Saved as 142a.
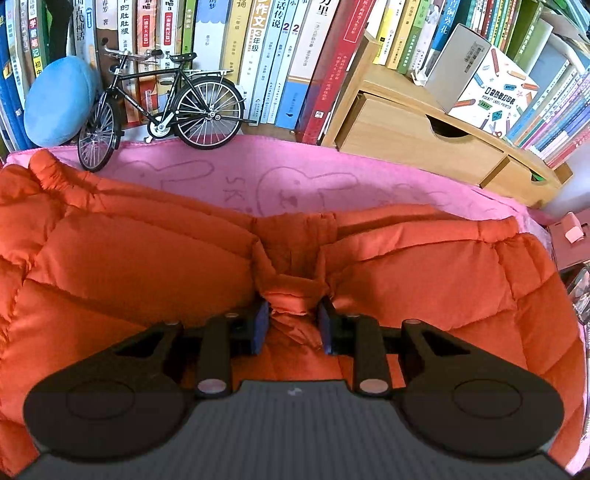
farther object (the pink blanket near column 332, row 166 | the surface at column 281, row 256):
The pink blanket near column 332, row 166.
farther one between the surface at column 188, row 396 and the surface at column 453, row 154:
The surface at column 453, row 154.
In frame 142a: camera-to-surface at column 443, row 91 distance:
22 cm.
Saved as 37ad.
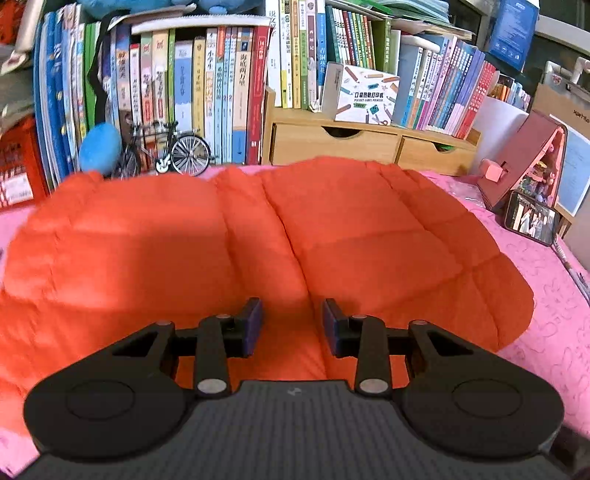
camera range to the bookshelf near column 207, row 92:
35 cm.
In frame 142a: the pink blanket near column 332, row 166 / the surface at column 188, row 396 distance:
23 cm.
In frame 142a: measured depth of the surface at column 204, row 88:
21 cm.
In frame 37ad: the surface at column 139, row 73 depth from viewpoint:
29 cm.
